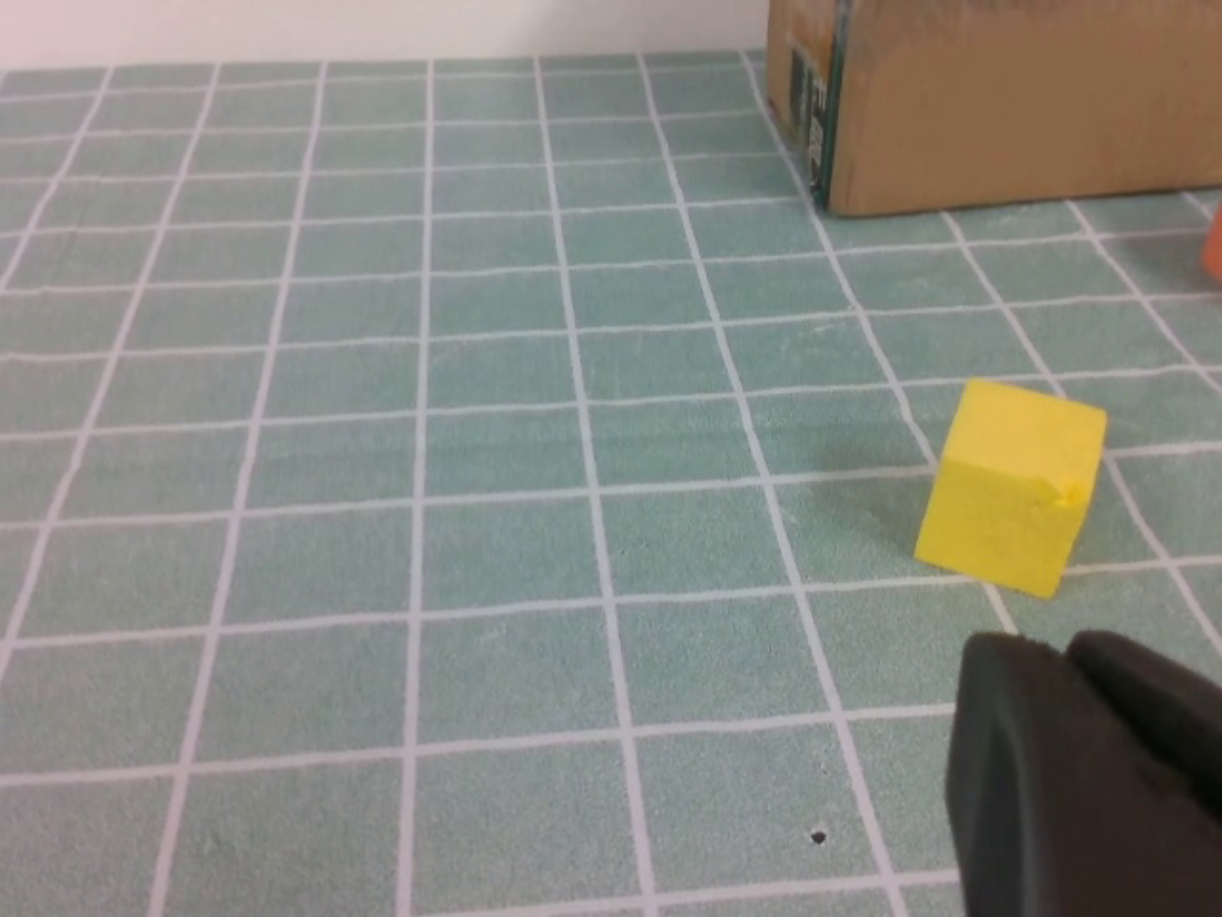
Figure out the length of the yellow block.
Around 4.9 centimeters

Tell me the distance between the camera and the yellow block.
Around 27.8 centimeters

